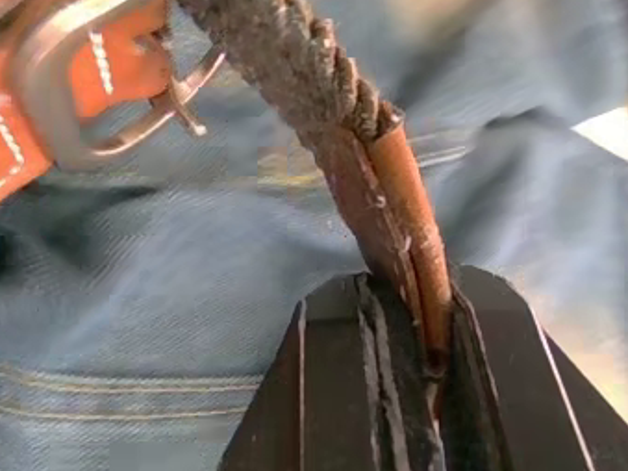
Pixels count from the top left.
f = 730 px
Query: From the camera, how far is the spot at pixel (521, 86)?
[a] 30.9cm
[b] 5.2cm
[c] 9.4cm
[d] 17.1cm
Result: [a] 30.9cm
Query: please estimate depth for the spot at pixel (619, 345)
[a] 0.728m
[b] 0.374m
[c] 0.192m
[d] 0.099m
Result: [b] 0.374m
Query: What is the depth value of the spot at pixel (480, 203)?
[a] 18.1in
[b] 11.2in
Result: [b] 11.2in
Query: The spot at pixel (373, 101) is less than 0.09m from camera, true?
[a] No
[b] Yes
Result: [b] Yes
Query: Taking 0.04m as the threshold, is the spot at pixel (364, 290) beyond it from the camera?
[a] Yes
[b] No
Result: [a] Yes
